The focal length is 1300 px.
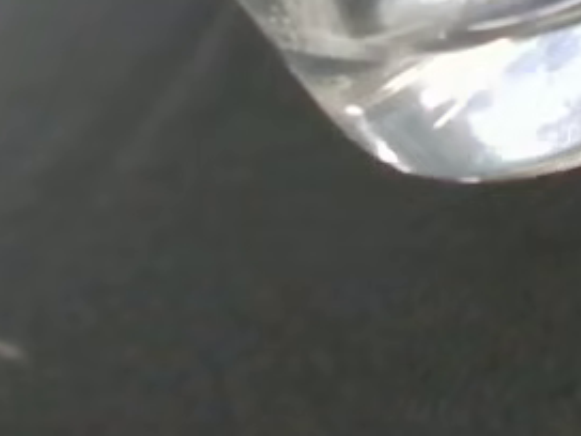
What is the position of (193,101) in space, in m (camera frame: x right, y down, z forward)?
(-0.022, -0.026, 0.291)

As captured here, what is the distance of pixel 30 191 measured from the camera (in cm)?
29.6

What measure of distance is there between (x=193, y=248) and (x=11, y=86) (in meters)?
0.133

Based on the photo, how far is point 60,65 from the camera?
0.349 metres

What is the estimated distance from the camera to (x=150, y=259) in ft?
0.808

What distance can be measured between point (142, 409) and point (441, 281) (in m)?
0.053

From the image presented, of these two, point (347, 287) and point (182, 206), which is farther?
point (182, 206)

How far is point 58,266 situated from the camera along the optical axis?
0.262 meters

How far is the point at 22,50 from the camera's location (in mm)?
373

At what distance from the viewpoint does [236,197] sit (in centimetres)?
24.9

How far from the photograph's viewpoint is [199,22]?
32.4 cm

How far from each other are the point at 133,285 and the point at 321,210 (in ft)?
0.127

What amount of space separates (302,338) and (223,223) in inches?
1.73

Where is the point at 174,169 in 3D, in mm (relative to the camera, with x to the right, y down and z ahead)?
(-24, -10, 269)

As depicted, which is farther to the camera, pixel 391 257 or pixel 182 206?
pixel 182 206

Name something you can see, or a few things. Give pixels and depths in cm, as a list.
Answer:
- cloth (221, 405): 20.3 cm

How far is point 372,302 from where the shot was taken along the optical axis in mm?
204
